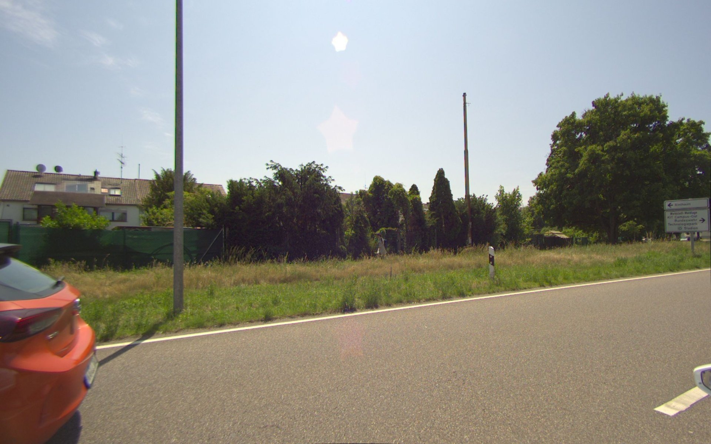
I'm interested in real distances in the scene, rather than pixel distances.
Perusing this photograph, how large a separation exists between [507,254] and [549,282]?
6.11 metres

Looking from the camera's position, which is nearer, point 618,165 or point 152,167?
point 152,167

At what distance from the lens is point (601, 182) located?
38866 millimetres

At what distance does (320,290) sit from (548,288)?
559cm

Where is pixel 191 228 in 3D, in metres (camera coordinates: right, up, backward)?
(-7.23, -0.16, -15.84)

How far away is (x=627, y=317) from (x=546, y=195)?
1517 inches

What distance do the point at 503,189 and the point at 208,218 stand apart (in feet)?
73.7

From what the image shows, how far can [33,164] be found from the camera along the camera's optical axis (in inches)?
1686

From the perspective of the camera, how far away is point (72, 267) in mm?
2197

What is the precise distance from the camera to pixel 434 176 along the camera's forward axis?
22968mm

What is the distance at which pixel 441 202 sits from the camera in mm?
22668

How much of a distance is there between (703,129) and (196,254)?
47986mm

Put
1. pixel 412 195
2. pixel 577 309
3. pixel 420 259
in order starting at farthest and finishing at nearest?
pixel 412 195, pixel 420 259, pixel 577 309

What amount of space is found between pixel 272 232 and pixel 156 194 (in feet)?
56.1

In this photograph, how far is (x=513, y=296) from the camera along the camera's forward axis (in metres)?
7.95

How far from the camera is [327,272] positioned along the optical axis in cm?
1077

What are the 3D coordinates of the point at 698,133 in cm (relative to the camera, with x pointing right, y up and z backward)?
(3331, 862, -3564)

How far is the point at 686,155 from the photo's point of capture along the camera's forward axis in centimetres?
3278

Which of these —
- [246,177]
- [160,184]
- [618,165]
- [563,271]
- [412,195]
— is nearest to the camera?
[563,271]

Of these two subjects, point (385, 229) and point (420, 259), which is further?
point (385, 229)

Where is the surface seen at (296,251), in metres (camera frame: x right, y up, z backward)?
(-3.06, -1.29, -17.95)

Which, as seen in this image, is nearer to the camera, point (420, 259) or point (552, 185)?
point (420, 259)

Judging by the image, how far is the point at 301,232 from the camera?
1816cm
